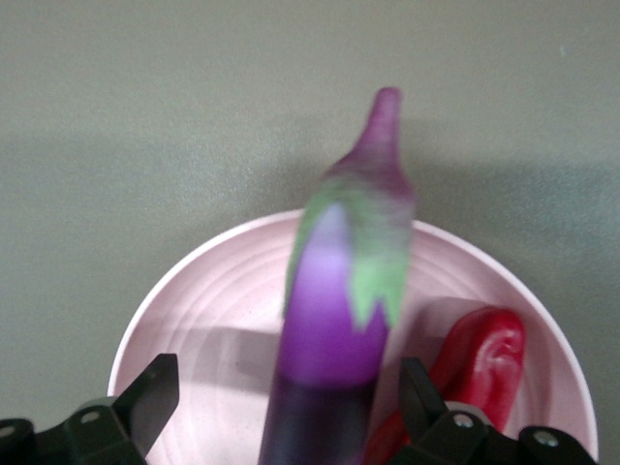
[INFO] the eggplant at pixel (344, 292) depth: 11.3 centimeters
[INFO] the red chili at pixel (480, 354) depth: 13.9 centimeters
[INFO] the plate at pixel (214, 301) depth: 17.0 centimeters
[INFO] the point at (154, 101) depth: 17.1 centimeters
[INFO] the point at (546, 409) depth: 15.3 centimeters
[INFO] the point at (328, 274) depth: 11.3 centimeters
